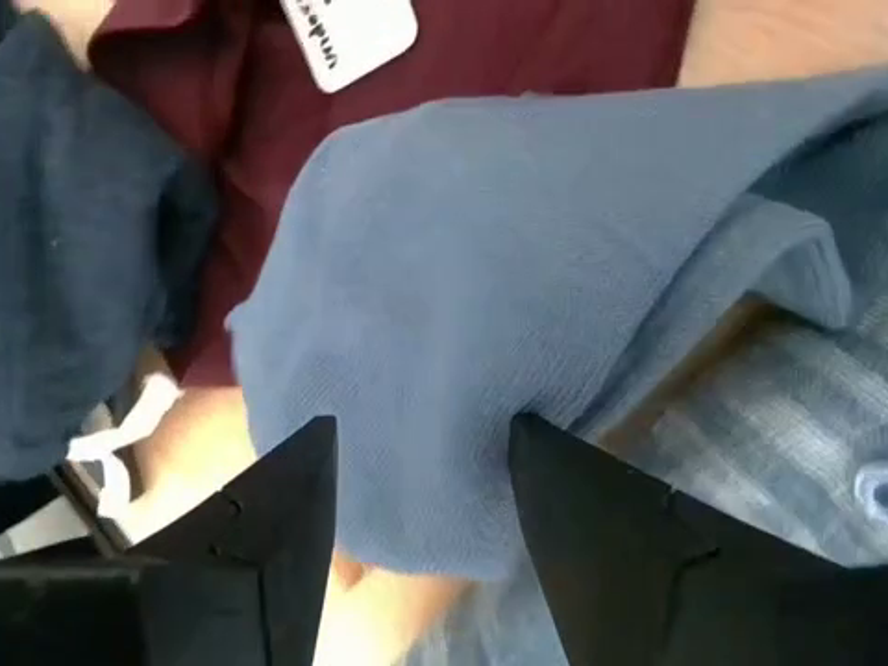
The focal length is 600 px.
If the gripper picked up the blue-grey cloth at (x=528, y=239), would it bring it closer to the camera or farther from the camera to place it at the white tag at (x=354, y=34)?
Farther.

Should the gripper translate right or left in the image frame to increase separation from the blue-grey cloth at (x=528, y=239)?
Left.

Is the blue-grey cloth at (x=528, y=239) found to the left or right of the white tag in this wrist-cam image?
Right.

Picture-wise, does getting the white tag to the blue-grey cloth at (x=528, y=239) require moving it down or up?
Down.

